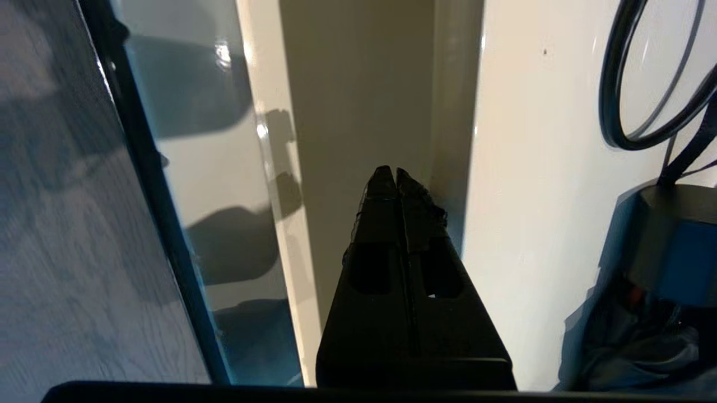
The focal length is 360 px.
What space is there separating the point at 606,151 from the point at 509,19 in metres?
0.08

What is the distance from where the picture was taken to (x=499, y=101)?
9.8 cm

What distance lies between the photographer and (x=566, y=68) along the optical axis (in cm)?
10.6

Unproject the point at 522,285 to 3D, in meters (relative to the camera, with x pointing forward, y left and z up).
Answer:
(0.142, -0.064, -0.033)

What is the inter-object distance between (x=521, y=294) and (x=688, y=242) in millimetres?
67

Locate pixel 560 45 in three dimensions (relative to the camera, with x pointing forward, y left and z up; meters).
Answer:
(0.101, -0.056, 0.044)

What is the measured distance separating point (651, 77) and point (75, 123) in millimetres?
487

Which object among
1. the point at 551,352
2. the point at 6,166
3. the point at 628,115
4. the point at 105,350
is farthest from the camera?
the point at 105,350

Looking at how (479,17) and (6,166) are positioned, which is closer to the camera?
(479,17)

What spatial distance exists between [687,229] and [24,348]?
0.65m

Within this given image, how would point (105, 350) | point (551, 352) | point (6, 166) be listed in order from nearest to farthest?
point (551, 352)
point (6, 166)
point (105, 350)

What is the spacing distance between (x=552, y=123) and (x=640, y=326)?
11.3cm

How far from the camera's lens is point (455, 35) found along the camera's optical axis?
0.304 ft

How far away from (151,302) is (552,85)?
1.823ft

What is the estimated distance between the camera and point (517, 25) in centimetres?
9.1

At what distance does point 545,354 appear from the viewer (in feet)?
0.59

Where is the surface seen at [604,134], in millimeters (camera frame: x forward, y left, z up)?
(130, -89, 25)

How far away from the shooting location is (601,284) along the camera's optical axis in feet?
0.59

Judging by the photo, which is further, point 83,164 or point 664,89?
point 83,164

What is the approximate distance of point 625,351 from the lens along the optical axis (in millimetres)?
160

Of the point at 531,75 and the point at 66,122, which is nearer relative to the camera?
the point at 531,75

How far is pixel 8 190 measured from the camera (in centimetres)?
38.0

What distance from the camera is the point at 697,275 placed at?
141 mm
